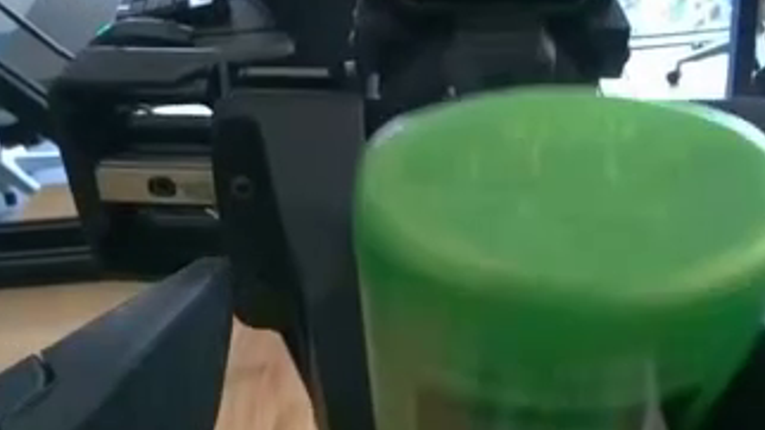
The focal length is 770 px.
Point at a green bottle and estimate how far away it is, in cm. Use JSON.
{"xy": [585, 222], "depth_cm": 6.1}
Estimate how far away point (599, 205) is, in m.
0.062
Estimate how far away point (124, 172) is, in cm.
16.8
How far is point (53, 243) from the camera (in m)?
0.588
